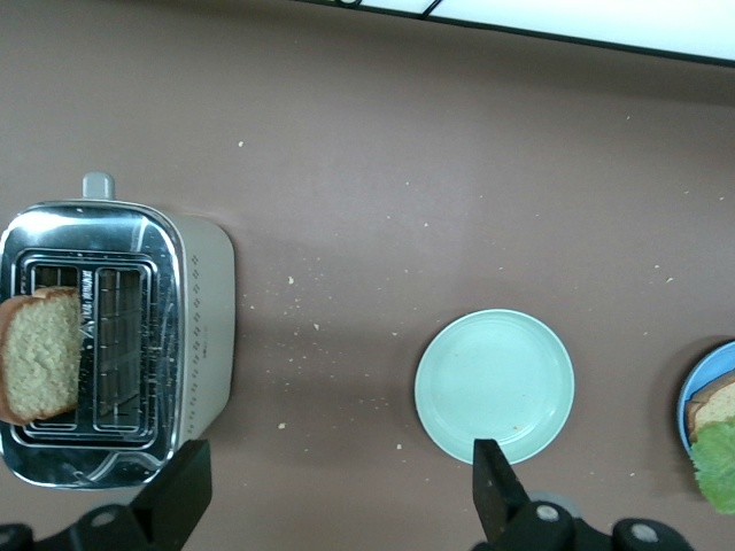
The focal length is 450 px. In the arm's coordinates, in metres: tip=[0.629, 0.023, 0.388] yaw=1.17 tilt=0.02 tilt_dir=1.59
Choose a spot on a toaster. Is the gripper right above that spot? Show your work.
Toaster: at (206, 321)
Going straight down, the gripper lands at: (357, 305)
Gap right in the picture ≈ -0.145 m
Gap up in the picture ≈ 0.004 m
Picture right, in the arm's axes = (cos(yaw), sin(yaw)) = (cos(1.17), sin(1.17)) = (0.390, 0.921)
Picture up, in the arm's axes = (-sin(yaw), cos(yaw)) = (-0.921, 0.390)
Move = gap right * picture right + gap up * picture up = -0.145 * (0.390, 0.921) + 0.004 * (-0.921, 0.390) = (-0.060, -0.132) m
Target = tip + move = (0.629, 0.023) + (-0.060, -0.132) = (0.569, -0.109) m
Distance to move = sqrt((-0.060)^2 + (-0.132)^2) = 0.145 m
Lined up (within 0.02 m)? 0.145 >= 0.02, so no
